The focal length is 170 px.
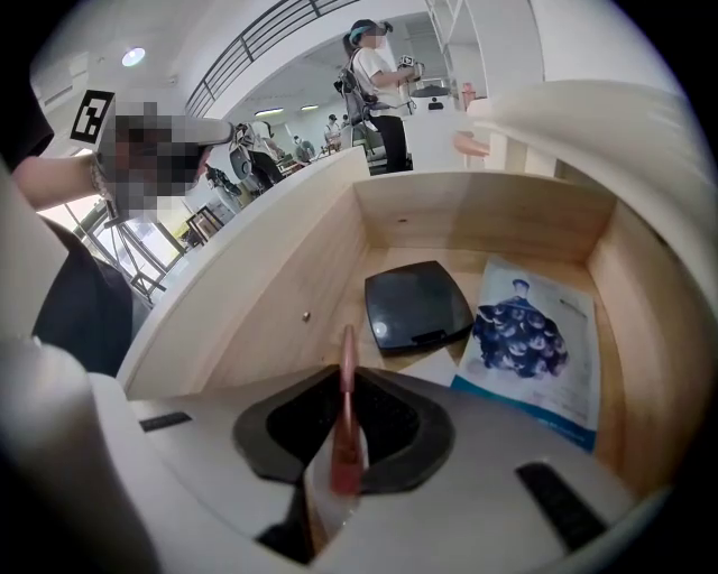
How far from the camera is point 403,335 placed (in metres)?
0.100

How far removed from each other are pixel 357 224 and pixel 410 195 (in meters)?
0.055

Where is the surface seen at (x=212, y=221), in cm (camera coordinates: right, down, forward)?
(-249.5, -118.8, 245.4)

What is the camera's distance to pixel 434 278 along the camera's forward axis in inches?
4.69

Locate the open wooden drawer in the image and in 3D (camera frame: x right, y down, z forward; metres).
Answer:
(281, 302), at (-0.036, 0.008, 0.084)

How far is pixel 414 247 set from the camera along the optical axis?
0.546ft

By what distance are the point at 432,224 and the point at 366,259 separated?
7.4 centimetres

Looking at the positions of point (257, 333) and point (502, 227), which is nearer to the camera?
point (257, 333)

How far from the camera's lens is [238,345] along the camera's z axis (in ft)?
0.209

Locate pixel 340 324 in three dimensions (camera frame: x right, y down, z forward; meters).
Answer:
(-0.008, 0.031, 0.135)

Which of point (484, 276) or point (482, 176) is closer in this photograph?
point (482, 176)

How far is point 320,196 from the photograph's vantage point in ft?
0.360

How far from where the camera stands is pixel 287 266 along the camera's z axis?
8.7cm

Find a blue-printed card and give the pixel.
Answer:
(533,336)

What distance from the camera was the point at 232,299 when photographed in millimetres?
64

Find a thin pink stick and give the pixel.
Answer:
[348, 416]

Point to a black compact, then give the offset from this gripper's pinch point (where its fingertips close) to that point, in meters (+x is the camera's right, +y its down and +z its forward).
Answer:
(417, 305), offset (0.053, -0.040, 0.003)

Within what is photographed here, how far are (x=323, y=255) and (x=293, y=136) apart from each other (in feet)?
11.437

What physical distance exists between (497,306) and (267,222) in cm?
15.7

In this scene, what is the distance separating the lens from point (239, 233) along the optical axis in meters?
0.066

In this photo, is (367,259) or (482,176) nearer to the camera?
(482,176)
